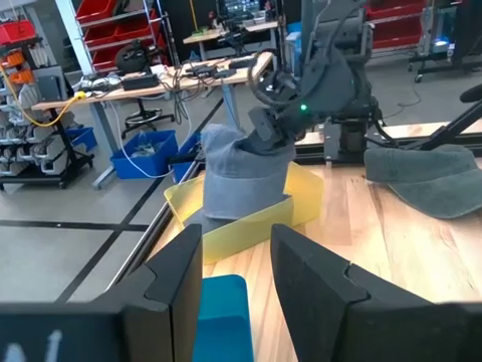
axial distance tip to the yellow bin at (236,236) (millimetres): 373
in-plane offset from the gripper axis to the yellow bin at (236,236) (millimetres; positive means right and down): (34, 205)
